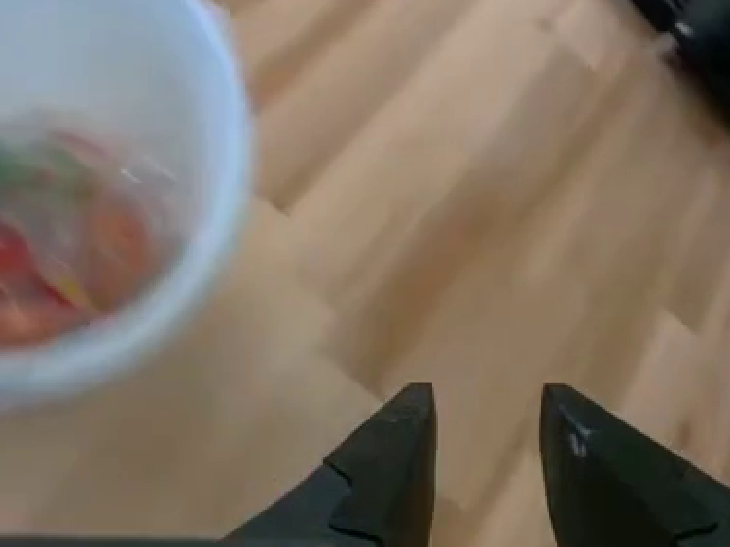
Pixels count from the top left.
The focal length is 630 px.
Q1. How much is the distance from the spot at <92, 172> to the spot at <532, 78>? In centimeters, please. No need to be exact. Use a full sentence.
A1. The segment joining the spot at <92, 172> and the spot at <532, 78> has a length of 28 cm.

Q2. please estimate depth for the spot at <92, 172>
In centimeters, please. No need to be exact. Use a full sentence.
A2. The range from the camera to the spot at <92, 172> is 25 cm.

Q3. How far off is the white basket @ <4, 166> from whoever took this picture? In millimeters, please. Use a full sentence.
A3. From the lens, the white basket @ <4, 166> is about 242 mm away.

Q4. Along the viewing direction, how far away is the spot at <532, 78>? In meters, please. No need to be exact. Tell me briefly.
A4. The depth of the spot at <532, 78> is 0.41 m.

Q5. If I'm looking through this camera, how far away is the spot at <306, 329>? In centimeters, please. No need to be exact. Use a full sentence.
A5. The spot at <306, 329> has a depth from the camera of 31 cm.

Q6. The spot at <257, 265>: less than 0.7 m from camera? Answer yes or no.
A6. Yes.

